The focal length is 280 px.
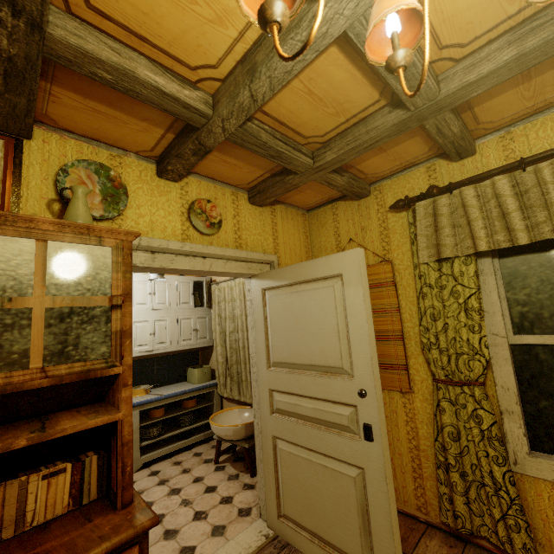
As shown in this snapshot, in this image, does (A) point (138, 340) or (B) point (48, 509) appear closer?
(B) point (48, 509)

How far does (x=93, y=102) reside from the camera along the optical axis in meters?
1.48

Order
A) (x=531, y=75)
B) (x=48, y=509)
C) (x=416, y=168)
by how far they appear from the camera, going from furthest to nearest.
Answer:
(x=416, y=168), (x=531, y=75), (x=48, y=509)

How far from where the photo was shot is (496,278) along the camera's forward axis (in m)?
2.00

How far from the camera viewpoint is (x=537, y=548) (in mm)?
1748

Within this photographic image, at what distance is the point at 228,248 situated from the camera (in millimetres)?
2277

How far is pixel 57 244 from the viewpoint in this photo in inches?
46.6

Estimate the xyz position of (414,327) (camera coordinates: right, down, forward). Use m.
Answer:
(1.16, 0.43, 2.34)

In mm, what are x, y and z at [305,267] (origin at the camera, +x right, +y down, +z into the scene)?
(219, -69, 2096)

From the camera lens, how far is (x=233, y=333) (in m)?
4.01

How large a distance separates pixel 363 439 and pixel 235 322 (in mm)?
2616

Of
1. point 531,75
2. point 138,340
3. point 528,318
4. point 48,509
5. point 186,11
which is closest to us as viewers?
point 186,11

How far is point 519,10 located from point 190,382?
4827 millimetres

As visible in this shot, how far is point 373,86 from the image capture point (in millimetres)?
1519

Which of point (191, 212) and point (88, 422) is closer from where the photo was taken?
point (88, 422)

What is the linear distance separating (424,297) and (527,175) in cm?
100

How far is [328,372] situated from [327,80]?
1.77 metres

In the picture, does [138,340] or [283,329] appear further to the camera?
[138,340]

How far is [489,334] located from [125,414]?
2.30 meters

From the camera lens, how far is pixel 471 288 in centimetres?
197

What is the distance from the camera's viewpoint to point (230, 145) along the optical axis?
1.93 metres

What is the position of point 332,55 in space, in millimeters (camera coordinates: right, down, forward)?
(265, -1050, 1315)

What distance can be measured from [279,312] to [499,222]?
165 cm
